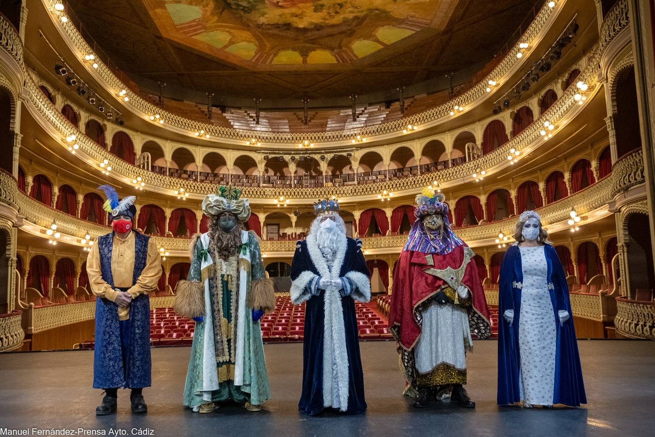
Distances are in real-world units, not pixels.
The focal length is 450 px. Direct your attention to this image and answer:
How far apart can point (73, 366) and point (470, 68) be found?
2231 centimetres

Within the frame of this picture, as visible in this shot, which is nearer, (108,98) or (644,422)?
(644,422)

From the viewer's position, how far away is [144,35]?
1891cm

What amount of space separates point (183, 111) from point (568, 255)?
18.9 meters

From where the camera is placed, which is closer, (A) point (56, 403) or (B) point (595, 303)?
(A) point (56, 403)

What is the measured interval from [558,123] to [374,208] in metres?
11.2

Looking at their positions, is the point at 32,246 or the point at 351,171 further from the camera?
the point at 351,171

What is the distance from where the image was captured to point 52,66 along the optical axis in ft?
48.3

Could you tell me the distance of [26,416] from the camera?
346 centimetres

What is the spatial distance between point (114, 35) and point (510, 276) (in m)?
20.1

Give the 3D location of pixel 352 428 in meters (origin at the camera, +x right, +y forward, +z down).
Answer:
(0.17, 3.14, 1.44)

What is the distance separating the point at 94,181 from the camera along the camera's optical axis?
57.7ft

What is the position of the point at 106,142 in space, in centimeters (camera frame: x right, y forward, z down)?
(-904, 1859, -311)

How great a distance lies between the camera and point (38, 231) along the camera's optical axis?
11836 mm

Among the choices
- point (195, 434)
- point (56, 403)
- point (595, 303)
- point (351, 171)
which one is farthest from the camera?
point (351, 171)

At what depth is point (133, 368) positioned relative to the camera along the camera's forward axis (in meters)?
3.56

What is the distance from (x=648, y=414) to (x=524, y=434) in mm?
1097

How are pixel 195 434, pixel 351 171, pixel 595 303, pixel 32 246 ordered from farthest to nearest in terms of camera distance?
1. pixel 351 171
2. pixel 32 246
3. pixel 595 303
4. pixel 195 434

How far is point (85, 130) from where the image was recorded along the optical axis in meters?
18.5

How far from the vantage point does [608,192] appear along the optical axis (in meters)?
10.8

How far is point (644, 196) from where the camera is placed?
27.1ft

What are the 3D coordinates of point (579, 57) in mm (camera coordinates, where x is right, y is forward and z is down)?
(8066, 14578, -5157)

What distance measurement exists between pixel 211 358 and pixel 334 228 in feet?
4.67
